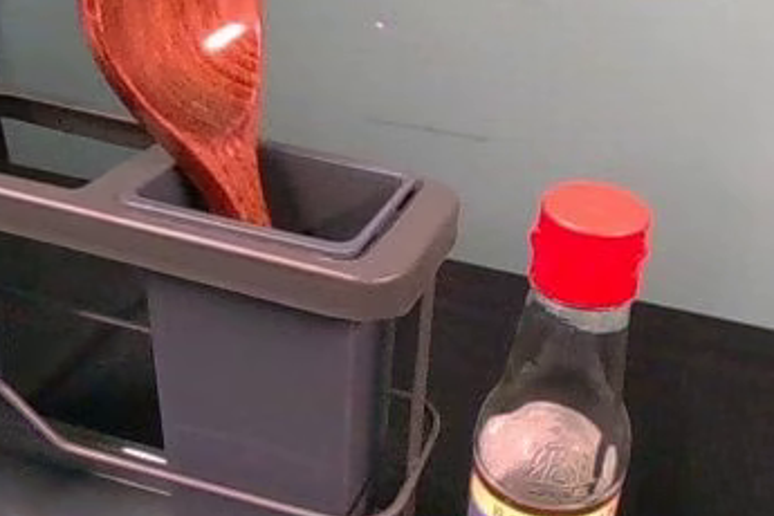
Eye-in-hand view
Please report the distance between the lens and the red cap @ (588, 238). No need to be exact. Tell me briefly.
About 21 centimetres from the camera.
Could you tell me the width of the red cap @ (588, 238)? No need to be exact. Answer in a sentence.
I'd put it at 3 centimetres.
